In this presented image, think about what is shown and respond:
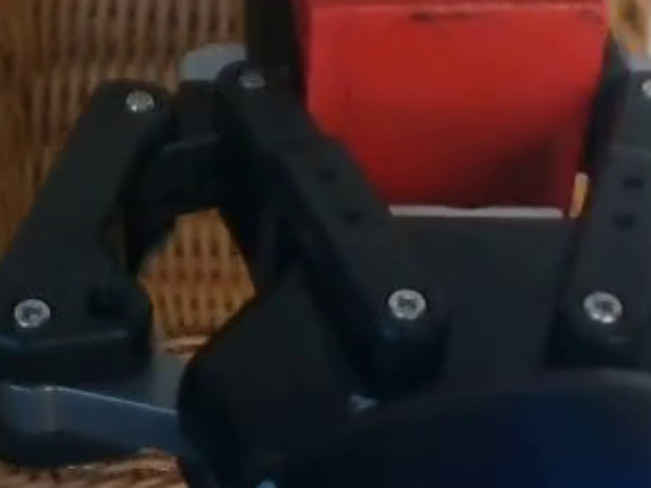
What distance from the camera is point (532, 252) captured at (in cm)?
15.5

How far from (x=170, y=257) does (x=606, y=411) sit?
0.948ft

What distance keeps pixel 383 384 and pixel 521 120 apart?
0.228ft

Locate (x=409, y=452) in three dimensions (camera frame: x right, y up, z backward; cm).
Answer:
(0.7, -1.9, -11.9)

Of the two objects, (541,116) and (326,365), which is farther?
(541,116)

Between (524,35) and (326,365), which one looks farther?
(524,35)

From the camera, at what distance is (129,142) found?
0.180m

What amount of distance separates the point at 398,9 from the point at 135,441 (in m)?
0.071

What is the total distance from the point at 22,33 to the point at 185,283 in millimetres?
93

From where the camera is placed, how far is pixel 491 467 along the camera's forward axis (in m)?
0.115

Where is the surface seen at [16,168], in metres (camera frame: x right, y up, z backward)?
(-0.089, 0.022, -0.375)

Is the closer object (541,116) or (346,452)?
(346,452)

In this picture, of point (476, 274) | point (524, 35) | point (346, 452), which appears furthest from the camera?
point (524, 35)

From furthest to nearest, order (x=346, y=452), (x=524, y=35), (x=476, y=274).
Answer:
(x=524, y=35), (x=476, y=274), (x=346, y=452)

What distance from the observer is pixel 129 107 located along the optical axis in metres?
0.188

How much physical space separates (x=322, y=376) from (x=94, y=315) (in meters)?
0.031

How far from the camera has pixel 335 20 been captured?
0.598ft

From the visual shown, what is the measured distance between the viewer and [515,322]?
0.143m

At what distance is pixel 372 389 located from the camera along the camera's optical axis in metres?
0.136

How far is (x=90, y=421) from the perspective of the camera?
0.151m

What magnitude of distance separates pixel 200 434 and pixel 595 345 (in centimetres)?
4.2

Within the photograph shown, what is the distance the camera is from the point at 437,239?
0.157 metres

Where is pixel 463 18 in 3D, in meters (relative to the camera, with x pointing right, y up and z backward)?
(0.019, 0.031, -0.183)
